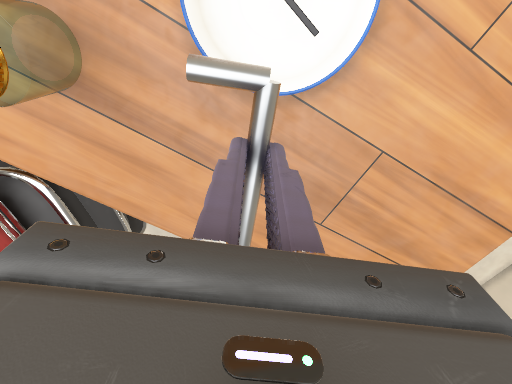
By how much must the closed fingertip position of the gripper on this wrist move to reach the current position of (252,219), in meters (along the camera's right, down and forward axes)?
(-0.003, 0.049, 0.013)

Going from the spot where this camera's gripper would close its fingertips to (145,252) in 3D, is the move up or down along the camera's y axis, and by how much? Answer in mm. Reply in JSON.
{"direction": "down", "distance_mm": 43}

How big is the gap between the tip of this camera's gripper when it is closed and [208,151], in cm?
18.1

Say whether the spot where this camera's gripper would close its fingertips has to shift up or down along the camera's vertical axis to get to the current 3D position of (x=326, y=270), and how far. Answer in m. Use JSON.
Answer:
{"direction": "down", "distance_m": 0.049}

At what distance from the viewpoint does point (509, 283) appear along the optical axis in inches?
58.32

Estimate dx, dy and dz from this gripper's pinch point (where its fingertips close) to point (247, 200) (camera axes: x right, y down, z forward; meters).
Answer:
(-0.006, 0.034, 0.003)

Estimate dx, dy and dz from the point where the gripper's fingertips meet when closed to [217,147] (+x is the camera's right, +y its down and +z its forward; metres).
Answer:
(-0.051, -0.032, 0.164)

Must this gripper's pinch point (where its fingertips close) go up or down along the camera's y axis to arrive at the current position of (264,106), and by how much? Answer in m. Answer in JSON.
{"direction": "up", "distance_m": 0.027}

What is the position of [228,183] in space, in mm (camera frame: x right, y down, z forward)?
(-13, -4, 134)

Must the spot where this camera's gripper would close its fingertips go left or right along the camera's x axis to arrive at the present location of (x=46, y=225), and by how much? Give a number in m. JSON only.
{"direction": "left", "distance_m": 0.057}

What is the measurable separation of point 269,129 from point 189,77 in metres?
0.06

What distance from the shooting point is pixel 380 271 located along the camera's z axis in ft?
0.26

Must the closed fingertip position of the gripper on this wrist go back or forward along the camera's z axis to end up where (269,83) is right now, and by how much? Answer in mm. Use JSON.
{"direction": "back", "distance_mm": 39}

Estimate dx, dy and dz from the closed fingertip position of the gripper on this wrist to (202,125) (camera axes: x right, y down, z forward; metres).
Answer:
(-0.069, -0.058, 0.149)

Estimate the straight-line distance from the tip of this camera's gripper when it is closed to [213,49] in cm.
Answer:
14.5

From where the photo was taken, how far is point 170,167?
15.18 inches

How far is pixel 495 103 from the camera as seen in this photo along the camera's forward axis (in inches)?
13.33

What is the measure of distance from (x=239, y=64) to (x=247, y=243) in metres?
0.14

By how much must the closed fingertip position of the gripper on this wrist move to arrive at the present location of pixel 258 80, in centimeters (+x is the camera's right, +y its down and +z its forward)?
(0.2, -4.0, -3.9)

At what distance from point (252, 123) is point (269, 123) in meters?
0.01
